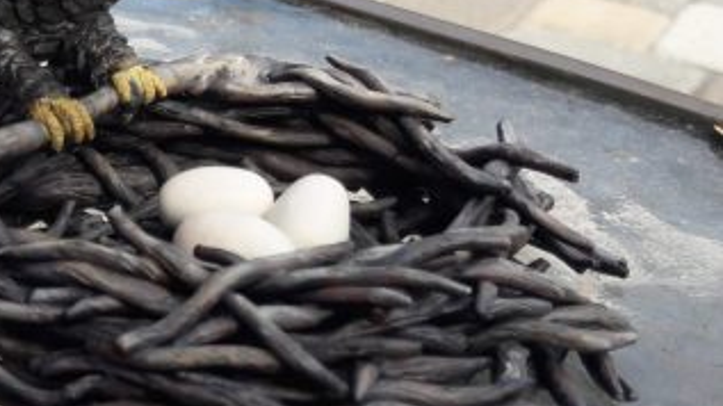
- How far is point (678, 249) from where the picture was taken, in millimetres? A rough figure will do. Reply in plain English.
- It's about 812 millimetres away.
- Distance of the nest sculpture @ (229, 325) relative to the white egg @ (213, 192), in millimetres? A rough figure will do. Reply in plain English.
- Approximately 81 millimetres.
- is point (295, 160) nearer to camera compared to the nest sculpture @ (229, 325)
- no
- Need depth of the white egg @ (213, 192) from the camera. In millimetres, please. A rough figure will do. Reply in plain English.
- About 667 millimetres.
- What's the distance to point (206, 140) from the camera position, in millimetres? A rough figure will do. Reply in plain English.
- The depth is 731 millimetres.
